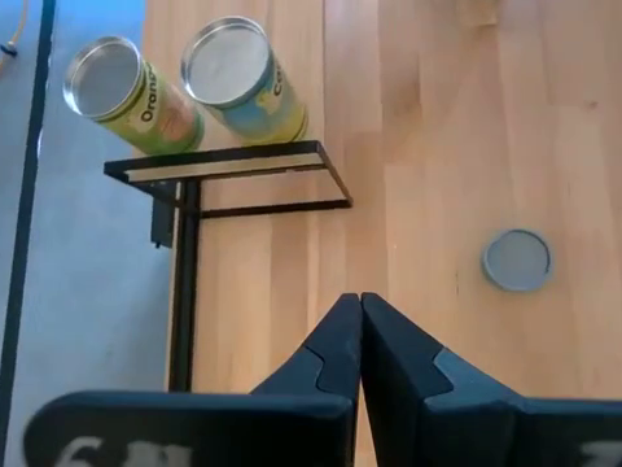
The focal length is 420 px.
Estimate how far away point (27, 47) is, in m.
1.88
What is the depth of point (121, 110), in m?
0.31
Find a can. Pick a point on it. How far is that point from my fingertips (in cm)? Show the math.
Where the fingertips would meet: at (356, 311), depth ~ 11.0 cm
Can: at (119, 92), depth ~ 31.5 cm
Ahead = object depth - fingertip depth = 31.5 - 11.0 = 20.5 cm
Right of the fingertips ~ -16.0 cm
Down from the fingertips ~ -12.9 cm
Straight-line distance = sqrt(ahead**2 + right**2 + down**2) = sqrt(20.5**2 + (-16.0)**2 + (-12.9)**2) = 29.0 cm
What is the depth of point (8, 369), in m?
1.58
